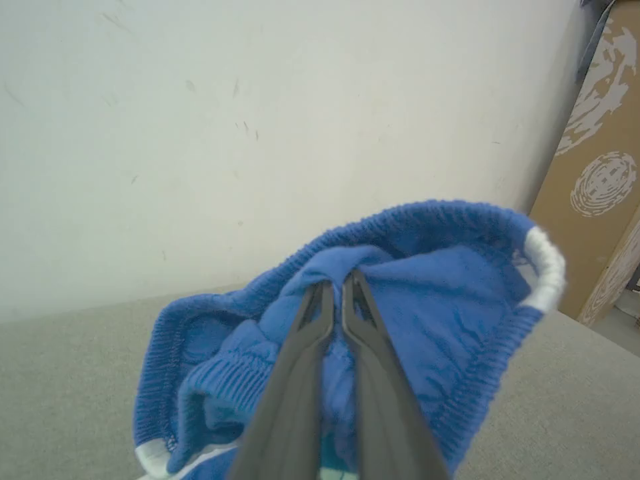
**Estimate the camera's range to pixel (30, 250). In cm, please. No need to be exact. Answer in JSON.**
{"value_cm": 48}

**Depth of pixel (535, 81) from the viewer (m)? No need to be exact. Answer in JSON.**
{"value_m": 0.77}

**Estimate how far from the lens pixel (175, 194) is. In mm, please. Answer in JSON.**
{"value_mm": 526}

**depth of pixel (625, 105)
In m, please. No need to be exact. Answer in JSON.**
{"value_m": 0.69}

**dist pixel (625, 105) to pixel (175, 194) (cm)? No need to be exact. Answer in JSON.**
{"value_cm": 98}

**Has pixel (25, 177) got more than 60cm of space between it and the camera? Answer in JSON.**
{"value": false}

